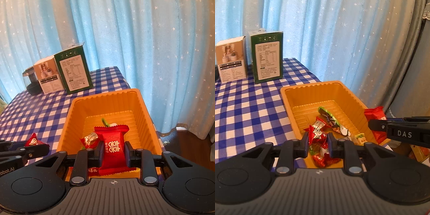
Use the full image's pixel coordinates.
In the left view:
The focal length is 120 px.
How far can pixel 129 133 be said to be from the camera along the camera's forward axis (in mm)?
326

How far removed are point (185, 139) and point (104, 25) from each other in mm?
1224

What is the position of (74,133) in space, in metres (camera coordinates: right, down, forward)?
(-0.089, 0.068, 0.323)

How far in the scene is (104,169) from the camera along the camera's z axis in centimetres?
12.5

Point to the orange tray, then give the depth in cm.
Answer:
[107,99], 38.8 cm

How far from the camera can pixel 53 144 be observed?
34.6 centimetres

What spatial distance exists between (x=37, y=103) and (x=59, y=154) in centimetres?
59.5

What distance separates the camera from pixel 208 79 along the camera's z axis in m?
0.705

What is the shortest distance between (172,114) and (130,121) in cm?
75.8

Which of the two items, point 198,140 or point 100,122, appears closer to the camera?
point 100,122

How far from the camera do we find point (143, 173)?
60mm

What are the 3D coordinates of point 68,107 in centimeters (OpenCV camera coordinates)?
(-15.9, -0.2, 48.2)

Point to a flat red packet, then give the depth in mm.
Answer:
[113,140], 133 mm

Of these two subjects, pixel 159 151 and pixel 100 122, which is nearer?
pixel 159 151

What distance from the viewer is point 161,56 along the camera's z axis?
2.255ft

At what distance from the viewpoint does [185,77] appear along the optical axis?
747mm

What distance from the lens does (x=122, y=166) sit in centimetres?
12.1

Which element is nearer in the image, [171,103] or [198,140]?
[171,103]

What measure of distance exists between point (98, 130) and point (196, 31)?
0.870 metres
